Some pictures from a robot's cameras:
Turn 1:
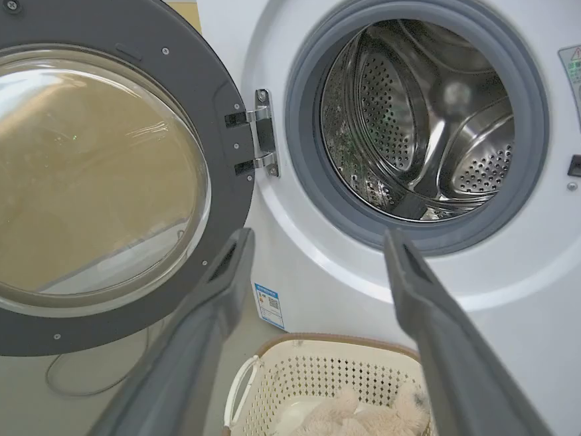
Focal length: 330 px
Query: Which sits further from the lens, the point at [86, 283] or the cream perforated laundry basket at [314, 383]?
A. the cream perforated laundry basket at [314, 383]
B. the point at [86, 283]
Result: A
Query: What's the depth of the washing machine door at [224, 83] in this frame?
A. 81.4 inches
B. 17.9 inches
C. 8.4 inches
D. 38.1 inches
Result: B
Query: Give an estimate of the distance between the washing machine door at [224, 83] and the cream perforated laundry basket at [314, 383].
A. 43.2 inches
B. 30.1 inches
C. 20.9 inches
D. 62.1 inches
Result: C
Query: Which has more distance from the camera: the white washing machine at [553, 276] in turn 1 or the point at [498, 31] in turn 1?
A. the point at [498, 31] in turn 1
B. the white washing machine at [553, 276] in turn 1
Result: B
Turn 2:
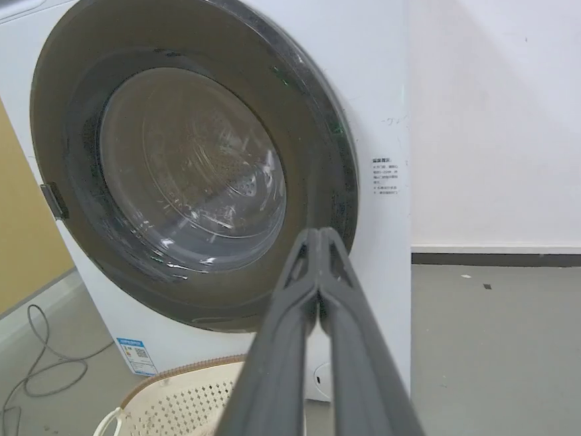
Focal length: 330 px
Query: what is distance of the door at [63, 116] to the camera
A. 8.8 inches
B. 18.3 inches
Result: B
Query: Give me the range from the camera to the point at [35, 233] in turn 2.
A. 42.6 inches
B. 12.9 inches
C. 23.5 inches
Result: A
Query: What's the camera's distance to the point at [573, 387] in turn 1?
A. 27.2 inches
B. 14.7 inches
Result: B
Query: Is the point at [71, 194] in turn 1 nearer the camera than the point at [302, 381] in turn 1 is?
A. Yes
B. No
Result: A
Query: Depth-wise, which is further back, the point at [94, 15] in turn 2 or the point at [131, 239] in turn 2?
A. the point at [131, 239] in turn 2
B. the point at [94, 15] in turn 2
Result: A
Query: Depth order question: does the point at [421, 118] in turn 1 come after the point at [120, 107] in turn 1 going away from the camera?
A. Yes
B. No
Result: A
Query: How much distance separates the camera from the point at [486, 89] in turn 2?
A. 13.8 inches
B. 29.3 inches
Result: B
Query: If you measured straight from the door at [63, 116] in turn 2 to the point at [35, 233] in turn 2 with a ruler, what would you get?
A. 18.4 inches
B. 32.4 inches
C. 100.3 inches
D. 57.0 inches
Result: B
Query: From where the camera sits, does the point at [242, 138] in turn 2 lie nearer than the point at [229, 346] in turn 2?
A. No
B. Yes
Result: B
